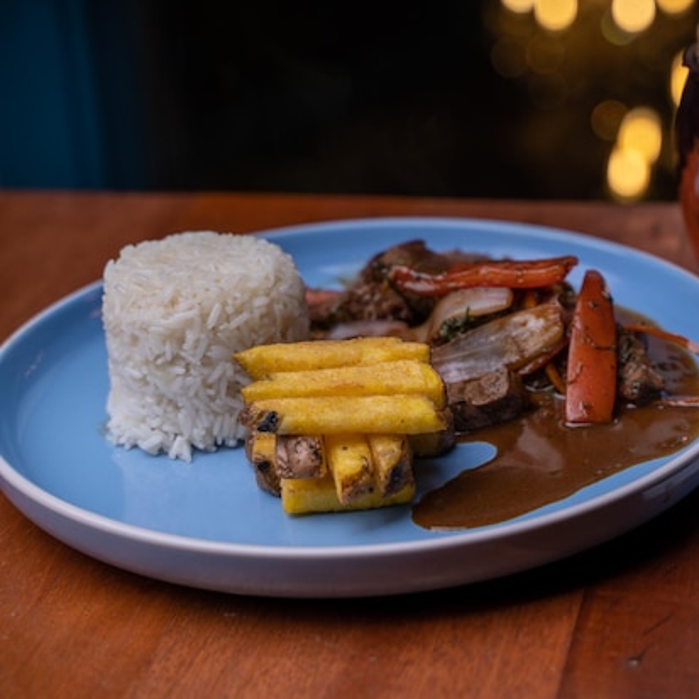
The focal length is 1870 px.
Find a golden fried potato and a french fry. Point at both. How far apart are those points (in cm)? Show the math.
Golden fried potato: at (346, 415), depth ≈ 59.4 cm
French fry: at (342, 420), depth ≈ 59.3 cm
Gap across the image ≈ 0.2 cm
Depth gap = 59.4 − 59.3 = 0.1 cm
Distance = √(gap across the image² + depth gap²) = √(0.2² + 0.1²) = 0.2 cm
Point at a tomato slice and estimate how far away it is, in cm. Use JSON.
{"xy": [593, 356], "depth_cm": 69.8}
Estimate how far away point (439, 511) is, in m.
0.623
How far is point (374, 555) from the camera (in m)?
0.565
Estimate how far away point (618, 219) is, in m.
0.917
